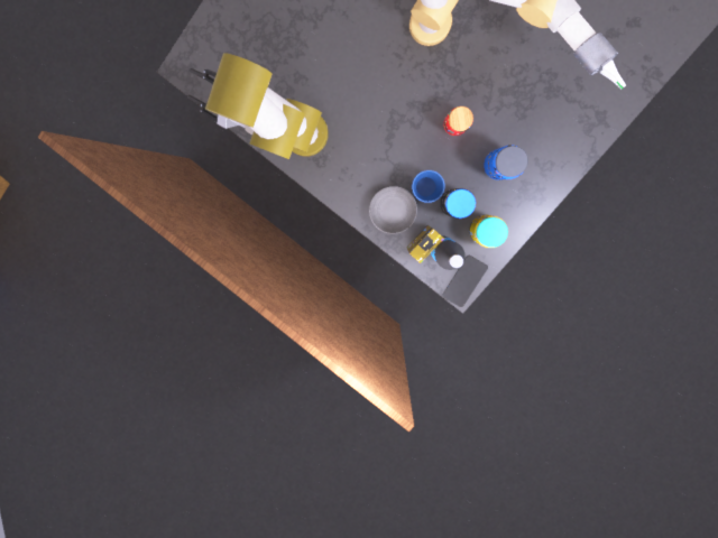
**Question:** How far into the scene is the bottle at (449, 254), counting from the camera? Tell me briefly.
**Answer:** 1.30 m or so.

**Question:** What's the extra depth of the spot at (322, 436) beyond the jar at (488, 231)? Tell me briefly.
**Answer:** Something like 0.99 m.

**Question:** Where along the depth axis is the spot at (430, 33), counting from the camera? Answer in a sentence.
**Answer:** That's 1.43 m.

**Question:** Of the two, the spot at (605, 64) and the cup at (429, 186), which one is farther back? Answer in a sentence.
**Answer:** My answer is the cup at (429, 186).

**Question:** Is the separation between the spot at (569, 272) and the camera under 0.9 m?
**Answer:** no

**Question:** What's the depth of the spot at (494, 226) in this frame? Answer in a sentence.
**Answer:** The spot at (494, 226) sits about 1.43 m away.

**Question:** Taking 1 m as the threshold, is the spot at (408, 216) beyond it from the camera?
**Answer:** yes

